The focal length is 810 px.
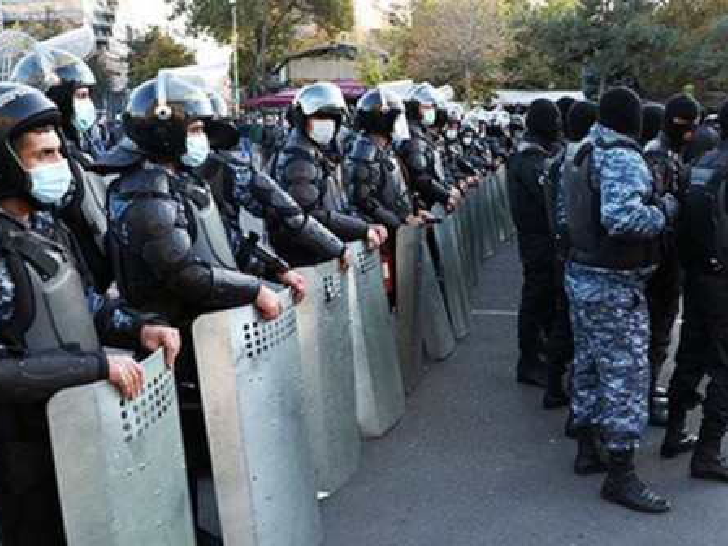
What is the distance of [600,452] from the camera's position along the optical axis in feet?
13.2

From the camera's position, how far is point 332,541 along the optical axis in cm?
340

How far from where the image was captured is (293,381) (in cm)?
299

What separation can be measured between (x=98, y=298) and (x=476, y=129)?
11.8m

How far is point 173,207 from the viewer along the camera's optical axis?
9.61 ft

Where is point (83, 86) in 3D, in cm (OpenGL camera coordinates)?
(-154, 103, -456)

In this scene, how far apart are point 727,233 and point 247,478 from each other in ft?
7.85

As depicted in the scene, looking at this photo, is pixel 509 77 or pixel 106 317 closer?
pixel 106 317

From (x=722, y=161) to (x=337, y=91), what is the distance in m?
2.26

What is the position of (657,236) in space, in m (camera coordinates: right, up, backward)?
(1.29, 0.16, -3.50)

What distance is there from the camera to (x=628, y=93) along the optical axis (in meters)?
3.51

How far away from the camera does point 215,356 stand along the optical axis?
260 cm

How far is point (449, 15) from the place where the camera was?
1532 inches

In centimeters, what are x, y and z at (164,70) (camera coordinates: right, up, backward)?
(-81, 83, -337)

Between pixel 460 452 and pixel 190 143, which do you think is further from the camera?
pixel 460 452

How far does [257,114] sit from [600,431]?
3568cm

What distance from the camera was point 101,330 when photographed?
8.50 ft

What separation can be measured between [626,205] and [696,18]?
43.8 m

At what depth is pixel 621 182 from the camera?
11.0ft

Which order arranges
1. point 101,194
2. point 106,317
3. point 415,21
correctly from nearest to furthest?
point 106,317 < point 101,194 < point 415,21

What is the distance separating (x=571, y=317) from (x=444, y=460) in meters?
1.00

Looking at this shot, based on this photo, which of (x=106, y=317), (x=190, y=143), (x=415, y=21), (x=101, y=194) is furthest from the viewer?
(x=415, y=21)

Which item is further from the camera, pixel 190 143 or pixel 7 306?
pixel 190 143
